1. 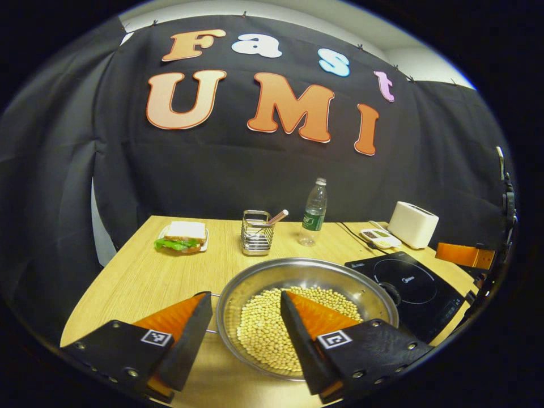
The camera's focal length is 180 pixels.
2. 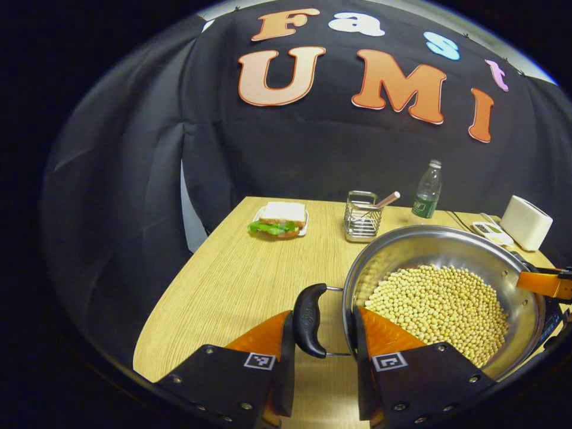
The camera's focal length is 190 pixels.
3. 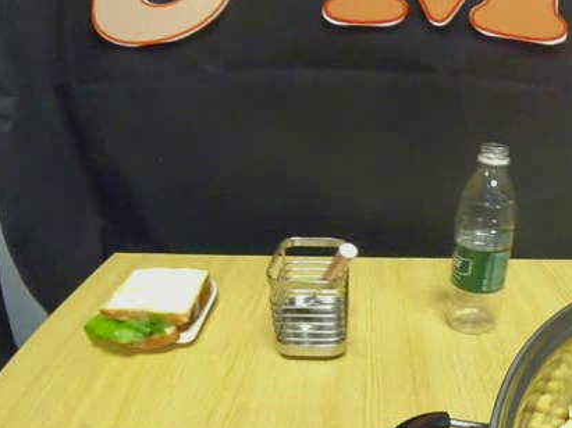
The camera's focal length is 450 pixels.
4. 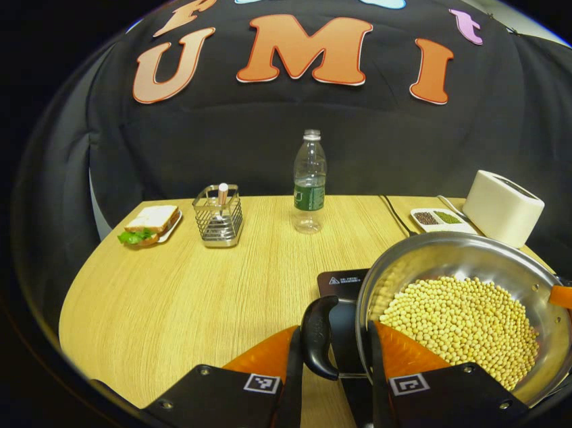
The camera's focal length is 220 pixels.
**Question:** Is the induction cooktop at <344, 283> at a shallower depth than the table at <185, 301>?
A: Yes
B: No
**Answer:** A

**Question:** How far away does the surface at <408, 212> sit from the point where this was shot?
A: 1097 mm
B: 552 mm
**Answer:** B

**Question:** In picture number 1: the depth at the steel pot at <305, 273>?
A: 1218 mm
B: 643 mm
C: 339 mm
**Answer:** C

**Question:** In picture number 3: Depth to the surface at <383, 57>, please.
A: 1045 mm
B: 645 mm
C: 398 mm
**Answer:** B

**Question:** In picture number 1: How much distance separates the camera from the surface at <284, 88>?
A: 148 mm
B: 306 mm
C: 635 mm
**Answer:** C

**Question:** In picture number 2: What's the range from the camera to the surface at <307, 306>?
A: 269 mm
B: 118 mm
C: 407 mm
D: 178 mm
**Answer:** B

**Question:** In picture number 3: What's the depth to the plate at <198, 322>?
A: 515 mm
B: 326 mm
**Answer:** A

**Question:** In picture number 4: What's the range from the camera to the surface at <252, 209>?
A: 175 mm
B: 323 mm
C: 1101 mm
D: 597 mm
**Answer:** D

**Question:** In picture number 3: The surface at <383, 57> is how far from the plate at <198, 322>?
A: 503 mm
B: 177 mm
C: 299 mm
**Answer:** A

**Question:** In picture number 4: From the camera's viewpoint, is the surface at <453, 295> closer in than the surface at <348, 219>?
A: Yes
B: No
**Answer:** A

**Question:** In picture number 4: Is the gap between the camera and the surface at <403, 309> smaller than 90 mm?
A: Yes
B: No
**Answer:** B

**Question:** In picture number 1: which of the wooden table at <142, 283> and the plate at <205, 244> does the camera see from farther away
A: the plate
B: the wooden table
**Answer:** A

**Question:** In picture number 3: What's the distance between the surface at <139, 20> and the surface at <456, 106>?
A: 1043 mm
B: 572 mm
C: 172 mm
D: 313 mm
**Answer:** B

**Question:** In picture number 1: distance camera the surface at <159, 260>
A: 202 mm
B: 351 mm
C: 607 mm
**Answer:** B

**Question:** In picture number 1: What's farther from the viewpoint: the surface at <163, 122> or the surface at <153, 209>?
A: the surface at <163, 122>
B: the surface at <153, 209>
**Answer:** B

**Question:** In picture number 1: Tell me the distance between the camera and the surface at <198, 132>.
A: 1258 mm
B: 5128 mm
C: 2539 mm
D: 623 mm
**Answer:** D

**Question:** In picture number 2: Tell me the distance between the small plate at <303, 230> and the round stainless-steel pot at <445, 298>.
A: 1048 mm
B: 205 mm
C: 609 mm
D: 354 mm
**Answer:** D

